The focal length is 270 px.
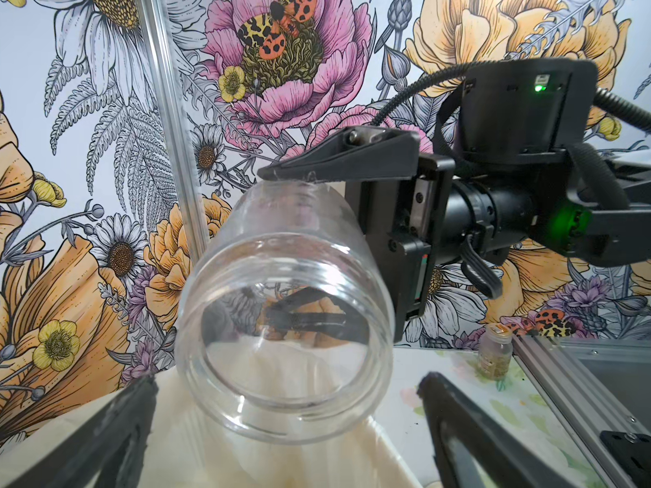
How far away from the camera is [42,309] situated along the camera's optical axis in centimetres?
30.0

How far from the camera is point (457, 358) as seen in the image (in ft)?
2.114

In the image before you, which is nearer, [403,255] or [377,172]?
[377,172]

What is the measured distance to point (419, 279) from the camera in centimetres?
18.5

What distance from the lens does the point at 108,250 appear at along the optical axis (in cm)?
39.8

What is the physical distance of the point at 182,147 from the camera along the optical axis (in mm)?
551

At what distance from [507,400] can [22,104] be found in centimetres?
85.1

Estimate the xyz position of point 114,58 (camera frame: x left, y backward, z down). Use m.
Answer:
(0.350, -0.408, -0.290)

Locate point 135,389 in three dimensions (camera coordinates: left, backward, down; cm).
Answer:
(5.8, -7.8, 4.2)

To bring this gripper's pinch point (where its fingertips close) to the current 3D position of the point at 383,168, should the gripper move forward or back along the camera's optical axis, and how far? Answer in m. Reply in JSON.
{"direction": "forward", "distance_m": 0.052}

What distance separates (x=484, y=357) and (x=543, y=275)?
0.727 feet

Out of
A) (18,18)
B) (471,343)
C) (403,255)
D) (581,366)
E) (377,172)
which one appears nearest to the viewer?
(377,172)

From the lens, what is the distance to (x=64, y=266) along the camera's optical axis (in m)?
0.328

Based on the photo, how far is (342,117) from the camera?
542mm

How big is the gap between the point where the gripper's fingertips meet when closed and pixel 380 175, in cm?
10.6

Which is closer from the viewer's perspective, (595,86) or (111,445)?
(111,445)

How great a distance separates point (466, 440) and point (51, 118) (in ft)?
1.632

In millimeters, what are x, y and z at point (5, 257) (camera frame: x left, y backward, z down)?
(354, -261, 14)

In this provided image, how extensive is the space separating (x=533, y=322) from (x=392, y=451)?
68.6cm

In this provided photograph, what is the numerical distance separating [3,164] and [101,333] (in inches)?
9.70

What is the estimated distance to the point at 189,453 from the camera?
233mm

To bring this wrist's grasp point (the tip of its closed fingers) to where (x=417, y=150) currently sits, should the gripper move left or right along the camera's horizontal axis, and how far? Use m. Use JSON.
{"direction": "right", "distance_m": 0.058}

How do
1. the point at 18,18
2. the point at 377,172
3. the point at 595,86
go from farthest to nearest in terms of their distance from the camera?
the point at 18,18, the point at 595,86, the point at 377,172

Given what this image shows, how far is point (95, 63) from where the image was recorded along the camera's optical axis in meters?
0.371

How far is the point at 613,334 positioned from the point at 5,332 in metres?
1.075

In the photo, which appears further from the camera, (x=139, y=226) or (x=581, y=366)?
(x=581, y=366)

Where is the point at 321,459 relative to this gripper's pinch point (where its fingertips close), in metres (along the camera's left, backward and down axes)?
(-0.007, -0.116, 0.105)
